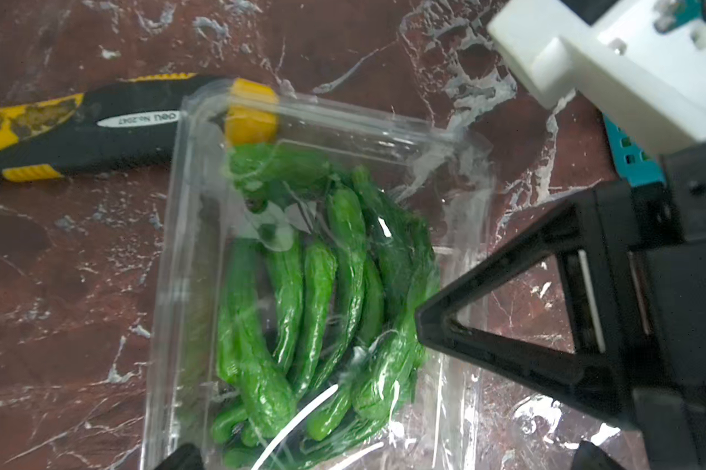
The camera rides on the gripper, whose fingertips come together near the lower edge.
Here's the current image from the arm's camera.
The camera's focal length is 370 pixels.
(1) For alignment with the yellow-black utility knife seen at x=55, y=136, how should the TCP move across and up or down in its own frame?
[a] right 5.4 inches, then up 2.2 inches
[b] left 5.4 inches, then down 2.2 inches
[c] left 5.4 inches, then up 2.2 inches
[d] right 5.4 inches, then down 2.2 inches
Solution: c
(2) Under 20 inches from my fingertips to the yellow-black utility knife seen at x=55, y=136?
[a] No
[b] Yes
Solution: b
